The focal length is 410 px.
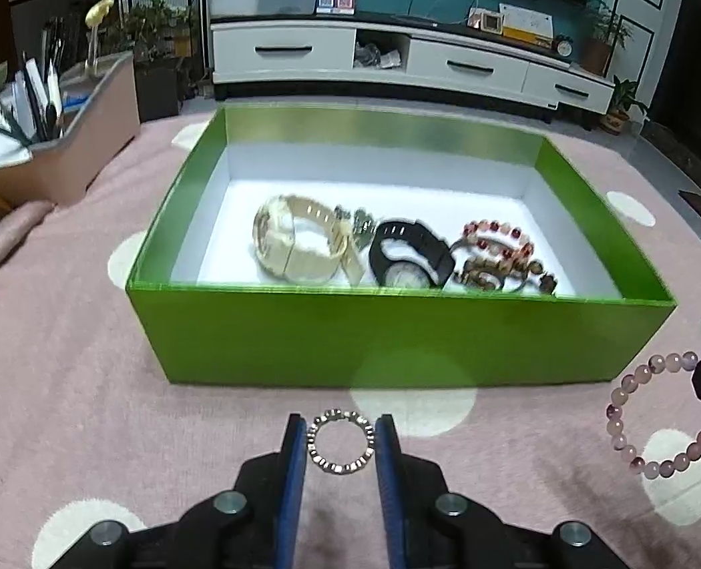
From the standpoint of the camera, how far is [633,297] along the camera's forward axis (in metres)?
0.21

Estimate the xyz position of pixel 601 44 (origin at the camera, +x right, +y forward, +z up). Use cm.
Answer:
(141.5, 170.2, 139.4)

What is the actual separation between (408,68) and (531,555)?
189.9 cm

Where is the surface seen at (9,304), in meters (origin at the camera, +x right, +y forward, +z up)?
(-0.247, 0.222, -0.008)

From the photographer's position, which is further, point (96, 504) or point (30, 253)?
point (30, 253)

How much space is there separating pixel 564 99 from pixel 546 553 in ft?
7.51

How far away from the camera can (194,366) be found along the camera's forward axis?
189mm

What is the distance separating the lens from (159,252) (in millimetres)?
185

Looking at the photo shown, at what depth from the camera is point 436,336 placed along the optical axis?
178mm

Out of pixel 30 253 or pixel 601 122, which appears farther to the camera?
pixel 601 122

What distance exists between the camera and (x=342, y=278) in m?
0.26

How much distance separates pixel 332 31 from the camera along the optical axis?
1.49 meters

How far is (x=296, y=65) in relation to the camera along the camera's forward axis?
1.57 metres

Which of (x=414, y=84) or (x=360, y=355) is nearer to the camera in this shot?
(x=360, y=355)

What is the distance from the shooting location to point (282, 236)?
23.8 centimetres

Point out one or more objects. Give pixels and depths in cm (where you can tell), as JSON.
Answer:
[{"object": "green box", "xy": [392, 339], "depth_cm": 17.9}, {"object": "small silver link bracelet", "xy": [340, 447]}, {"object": "bead bracelet", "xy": [621, 396]}]

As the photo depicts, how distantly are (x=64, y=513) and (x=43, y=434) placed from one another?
0.159ft

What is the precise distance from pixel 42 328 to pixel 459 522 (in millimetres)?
267
